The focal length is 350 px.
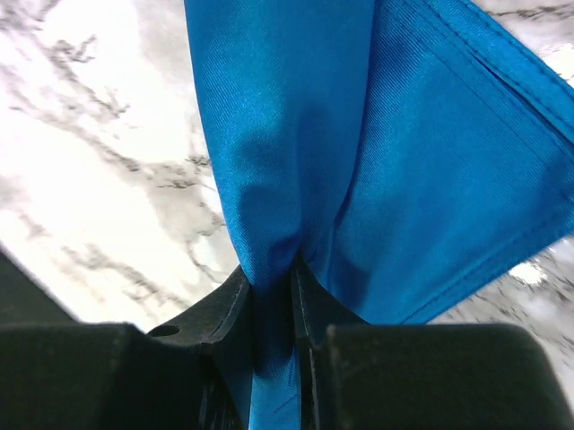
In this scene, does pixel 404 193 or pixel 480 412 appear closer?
pixel 480 412

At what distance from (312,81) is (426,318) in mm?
93

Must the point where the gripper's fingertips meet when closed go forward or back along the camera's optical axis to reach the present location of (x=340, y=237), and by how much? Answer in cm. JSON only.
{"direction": "back", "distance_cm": 2.3}

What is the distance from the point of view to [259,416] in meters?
0.114

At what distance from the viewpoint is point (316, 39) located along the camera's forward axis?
0.091 metres

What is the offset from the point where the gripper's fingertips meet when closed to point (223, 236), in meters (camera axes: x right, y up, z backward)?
(-0.027, 0.010, -0.026)

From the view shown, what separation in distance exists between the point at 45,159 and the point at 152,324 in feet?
0.425

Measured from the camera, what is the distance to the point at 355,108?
10.5 centimetres

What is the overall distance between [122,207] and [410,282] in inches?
6.47

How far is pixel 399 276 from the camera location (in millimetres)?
125

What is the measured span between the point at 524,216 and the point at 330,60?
0.236ft

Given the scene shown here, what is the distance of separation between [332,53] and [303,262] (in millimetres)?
69

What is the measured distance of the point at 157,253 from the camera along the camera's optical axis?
8.16 inches

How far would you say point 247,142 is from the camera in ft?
0.309

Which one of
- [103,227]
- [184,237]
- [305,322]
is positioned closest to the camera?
[305,322]

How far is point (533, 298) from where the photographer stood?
11.7 cm

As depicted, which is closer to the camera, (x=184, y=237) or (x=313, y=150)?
(x=313, y=150)

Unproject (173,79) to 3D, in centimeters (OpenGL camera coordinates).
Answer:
(-5.0, 5.9, -15.1)

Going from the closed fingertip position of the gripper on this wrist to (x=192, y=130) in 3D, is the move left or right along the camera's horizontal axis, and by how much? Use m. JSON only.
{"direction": "left", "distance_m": 0.037}

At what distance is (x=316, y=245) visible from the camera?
0.121 metres

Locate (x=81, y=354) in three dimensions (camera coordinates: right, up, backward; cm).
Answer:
(-1.9, -1.3, -3.2)

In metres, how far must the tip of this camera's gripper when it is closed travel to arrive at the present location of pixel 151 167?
0.085

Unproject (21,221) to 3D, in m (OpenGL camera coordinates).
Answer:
(-0.213, -0.004, -0.277)

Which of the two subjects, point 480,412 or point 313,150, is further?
point 313,150

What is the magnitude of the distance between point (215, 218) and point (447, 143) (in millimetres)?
110

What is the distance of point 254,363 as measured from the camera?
11.3cm

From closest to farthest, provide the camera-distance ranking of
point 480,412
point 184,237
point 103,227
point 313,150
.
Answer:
point 480,412 < point 313,150 < point 184,237 < point 103,227
